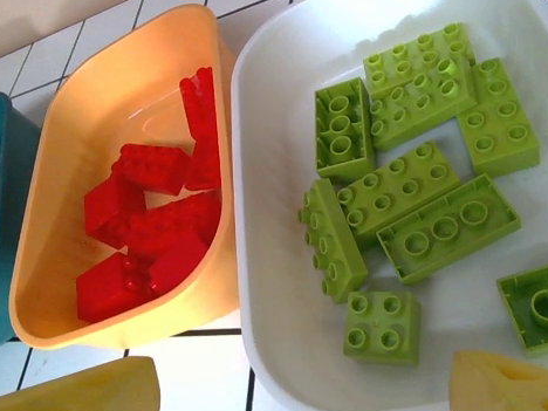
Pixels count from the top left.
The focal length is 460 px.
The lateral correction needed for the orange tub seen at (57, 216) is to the left.
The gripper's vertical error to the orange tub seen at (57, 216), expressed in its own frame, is 82 millimetres down.
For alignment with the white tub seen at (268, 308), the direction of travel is left.
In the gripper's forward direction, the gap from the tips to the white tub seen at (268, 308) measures 105 millimetres.
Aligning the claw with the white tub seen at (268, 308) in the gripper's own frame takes 13 millimetres left and 66 millimetres down.
